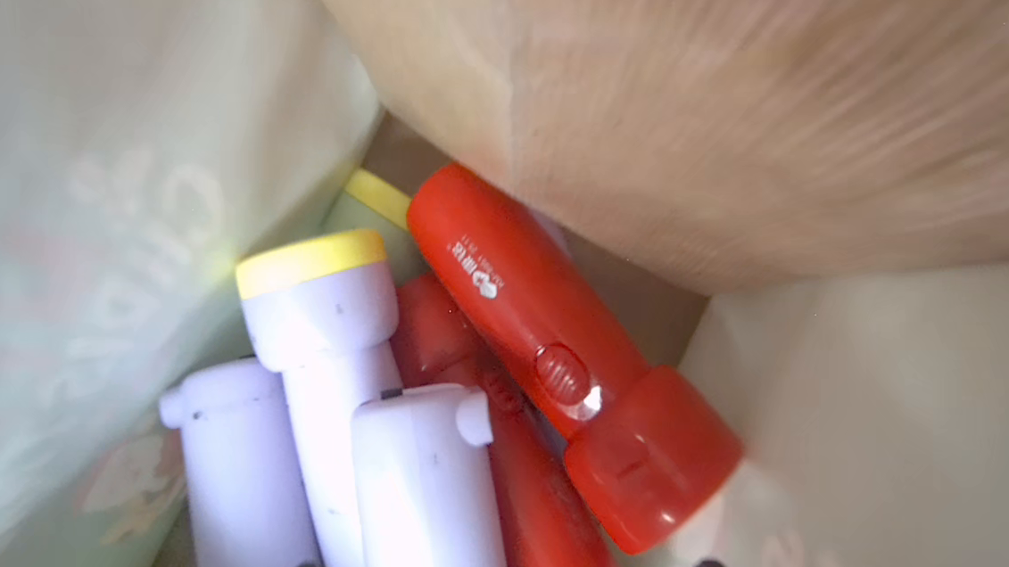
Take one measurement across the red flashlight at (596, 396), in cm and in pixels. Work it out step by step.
Real size ≈ 11.6 cm
Endpoints: (421, 188), (694, 511)
Size in pixels = √((694 − 421)² + (511 − 188)²) = 423 px
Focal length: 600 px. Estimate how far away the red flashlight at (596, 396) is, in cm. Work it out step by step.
Depth = focal length × real size / size in pixels = 600 × 11.6 / 423 = 16.5 cm
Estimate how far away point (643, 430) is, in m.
0.161
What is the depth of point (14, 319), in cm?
12.1
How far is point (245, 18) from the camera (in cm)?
14.1
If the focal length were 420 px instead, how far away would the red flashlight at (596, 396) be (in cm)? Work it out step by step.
Depth = focal length × real size / size in pixels = 420 × 11.6 / 423 = 11.5 cm
